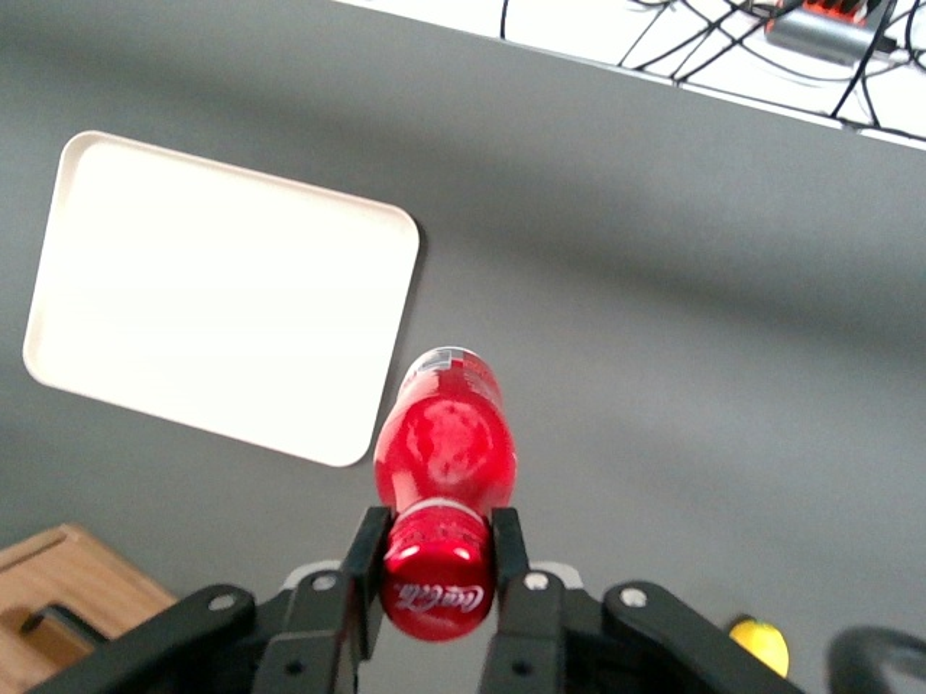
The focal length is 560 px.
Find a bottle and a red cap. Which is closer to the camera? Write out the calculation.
Bottle: pixel (444, 456), depth: about 16.8 cm
Red cap: pixel (439, 584), depth: about 12.2 cm
Depths: 12.2 < 16.8
Answer: red cap
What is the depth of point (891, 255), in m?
0.54
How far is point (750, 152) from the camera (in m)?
0.54
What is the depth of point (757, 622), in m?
0.56
